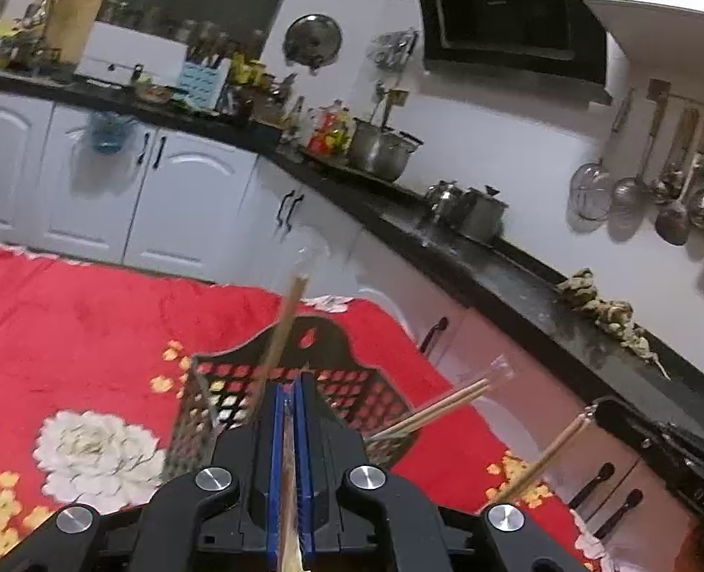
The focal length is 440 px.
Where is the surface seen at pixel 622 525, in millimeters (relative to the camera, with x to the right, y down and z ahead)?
(367, 302, 433)

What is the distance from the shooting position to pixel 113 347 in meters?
0.416

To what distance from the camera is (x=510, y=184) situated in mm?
1371

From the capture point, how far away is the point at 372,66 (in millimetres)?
2115

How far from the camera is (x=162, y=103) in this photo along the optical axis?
1696mm

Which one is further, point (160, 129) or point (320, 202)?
point (160, 129)

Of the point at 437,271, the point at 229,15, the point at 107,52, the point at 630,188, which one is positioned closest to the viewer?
the point at 437,271

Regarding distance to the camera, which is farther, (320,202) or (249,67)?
(249,67)

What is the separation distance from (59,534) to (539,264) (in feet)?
4.378

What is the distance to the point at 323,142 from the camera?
188.9cm

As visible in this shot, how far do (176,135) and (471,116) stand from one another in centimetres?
110.9

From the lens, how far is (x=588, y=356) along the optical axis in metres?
0.574

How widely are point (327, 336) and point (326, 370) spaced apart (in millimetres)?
34

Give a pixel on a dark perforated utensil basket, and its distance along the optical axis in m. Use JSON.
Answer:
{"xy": [353, 399], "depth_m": 0.393}

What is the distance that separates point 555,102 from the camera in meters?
1.242

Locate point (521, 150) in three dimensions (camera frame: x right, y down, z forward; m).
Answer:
(0.574, -0.442, 1.346)

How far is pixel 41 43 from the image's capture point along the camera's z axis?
52.69 inches

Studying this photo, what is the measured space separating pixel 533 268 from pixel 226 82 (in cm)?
163.3
